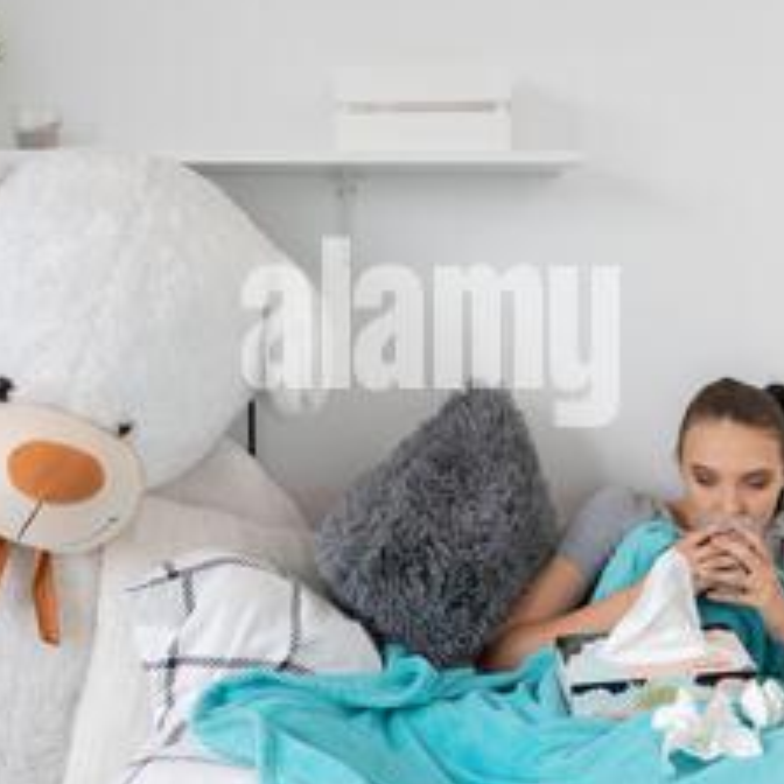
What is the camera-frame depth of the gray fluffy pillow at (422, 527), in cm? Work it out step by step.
Edges: (514, 400), (340, 608)
Physical span parallel to the image plane ≈ 32.8 cm
Apparent span = √((514 - 340)² + (608 - 400)²) = 271 px
Focal length ≈ 1230 px
Distance from the camera = focal length × physical span / apparent span = 1230 × 32.8 / 271 = 148.9 cm
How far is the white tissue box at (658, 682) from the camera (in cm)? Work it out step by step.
Edges: (560, 682), (755, 667)
Physical span parallel to the image plane ≈ 22.6 cm
Apparent span = √((755 - 560)² + (682 - 667)²) = 196 px
Distance from the camera = focal length × physical span / apparent span = 1230 × 22.6 / 196 = 141.8 cm
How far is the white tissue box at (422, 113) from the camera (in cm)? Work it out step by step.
Edges: (334, 108), (512, 108)
Physical span parallel to the image plane ≈ 23.1 cm
Apparent span = 512 - 334 = 178 px
Distance from the camera = focal length × physical span / apparent span = 1230 × 23.1 / 178 = 159.6 cm
